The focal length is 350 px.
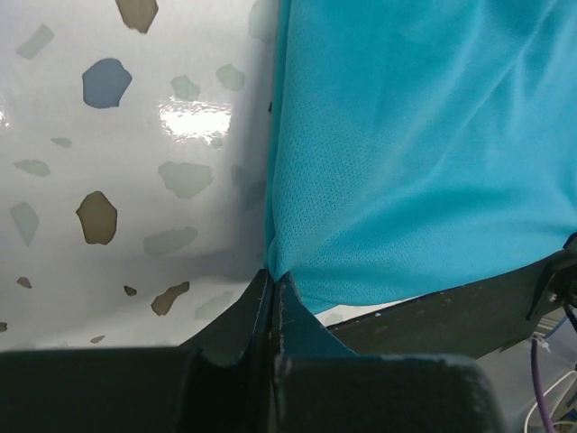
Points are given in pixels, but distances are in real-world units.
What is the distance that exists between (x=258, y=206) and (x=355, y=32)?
7.7 centimetres

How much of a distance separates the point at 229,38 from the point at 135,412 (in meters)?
0.116

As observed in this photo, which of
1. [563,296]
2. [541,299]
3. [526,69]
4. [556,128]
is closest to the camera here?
[526,69]

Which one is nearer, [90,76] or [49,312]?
[90,76]

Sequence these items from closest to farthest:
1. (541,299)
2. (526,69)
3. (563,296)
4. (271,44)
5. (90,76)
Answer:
1. (90,76)
2. (271,44)
3. (526,69)
4. (541,299)
5. (563,296)

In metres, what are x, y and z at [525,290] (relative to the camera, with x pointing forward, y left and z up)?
(0.344, -0.228, -0.070)

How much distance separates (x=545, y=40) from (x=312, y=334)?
191mm

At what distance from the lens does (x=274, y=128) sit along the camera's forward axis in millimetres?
136

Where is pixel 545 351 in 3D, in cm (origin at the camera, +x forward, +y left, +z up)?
(48.4, -35.1, -18.4)

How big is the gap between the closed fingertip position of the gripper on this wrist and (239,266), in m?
0.022

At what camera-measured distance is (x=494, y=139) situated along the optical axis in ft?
0.599

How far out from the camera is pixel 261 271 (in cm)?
14.1

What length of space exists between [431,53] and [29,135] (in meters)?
0.147

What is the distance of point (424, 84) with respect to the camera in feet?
0.477

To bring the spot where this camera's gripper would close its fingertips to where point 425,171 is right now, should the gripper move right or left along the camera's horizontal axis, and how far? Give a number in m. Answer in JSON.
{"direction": "right", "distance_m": 0.070}

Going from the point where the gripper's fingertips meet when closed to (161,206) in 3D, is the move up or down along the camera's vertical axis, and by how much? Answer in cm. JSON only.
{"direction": "up", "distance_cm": 2.9}

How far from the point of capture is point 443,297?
10.55 inches

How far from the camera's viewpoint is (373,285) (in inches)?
6.69

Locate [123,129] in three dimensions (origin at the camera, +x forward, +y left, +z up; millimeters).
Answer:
(113, 55, 29)

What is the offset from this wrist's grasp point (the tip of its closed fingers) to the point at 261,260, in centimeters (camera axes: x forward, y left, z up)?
(1.9, 0.8, 0.5)

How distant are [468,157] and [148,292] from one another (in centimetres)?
16.5

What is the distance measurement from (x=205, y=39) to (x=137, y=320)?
0.372 feet

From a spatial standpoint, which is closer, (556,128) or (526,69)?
(526,69)

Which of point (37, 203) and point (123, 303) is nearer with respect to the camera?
point (37, 203)

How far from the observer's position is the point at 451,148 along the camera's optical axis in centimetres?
17.0

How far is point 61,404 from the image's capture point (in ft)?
0.099

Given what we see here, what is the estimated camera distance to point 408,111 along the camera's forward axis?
14.6cm
